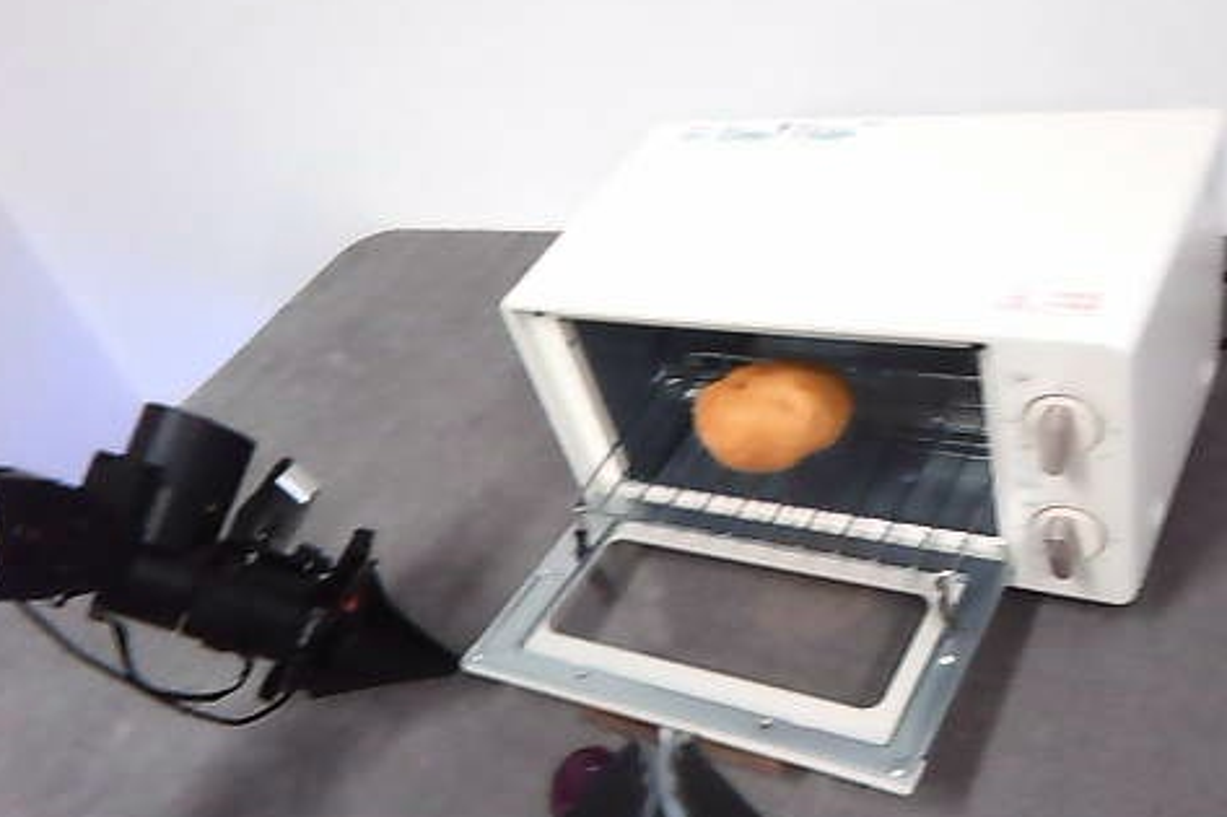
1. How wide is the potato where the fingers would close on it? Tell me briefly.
Probably around 6.3 cm.
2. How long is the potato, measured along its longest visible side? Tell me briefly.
Probably 9.2 cm.
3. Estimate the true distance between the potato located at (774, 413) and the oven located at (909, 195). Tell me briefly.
Around 13.9 cm.
